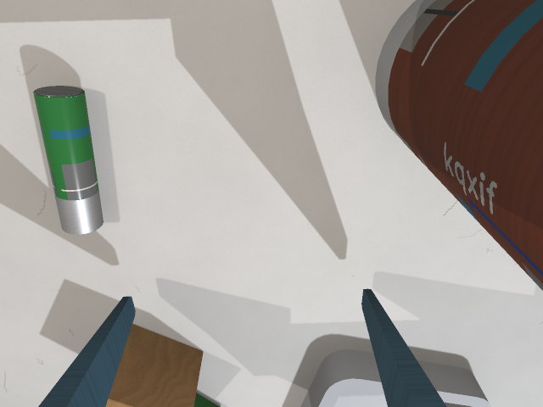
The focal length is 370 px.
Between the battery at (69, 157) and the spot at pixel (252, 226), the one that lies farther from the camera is the spot at pixel (252, 226).
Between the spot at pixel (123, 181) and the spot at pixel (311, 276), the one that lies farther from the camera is the spot at pixel (311, 276).
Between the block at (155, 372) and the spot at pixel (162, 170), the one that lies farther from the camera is the block at (155, 372).
